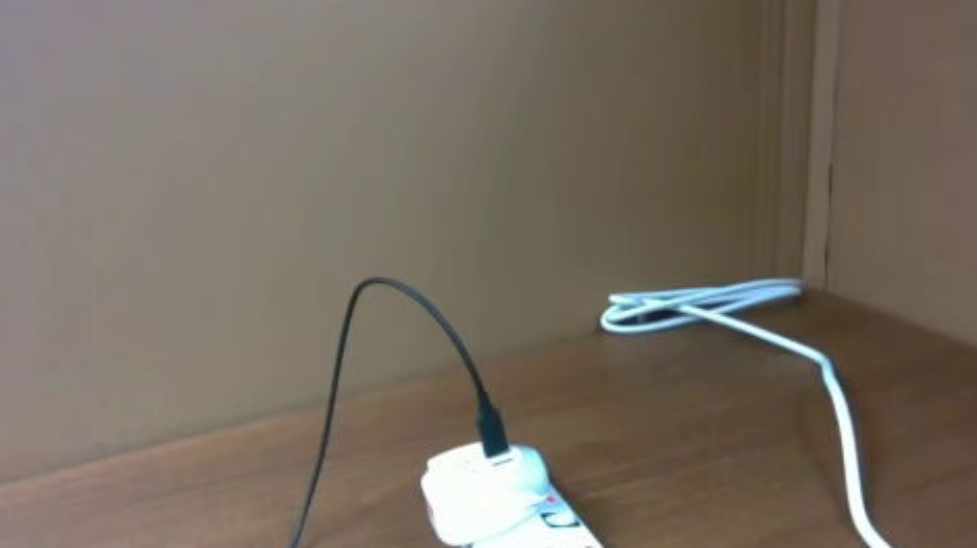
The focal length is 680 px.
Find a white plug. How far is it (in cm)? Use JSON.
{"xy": [486, 492], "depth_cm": 36.6}
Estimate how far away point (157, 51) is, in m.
0.49
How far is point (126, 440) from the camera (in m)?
0.58
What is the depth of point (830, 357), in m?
0.57
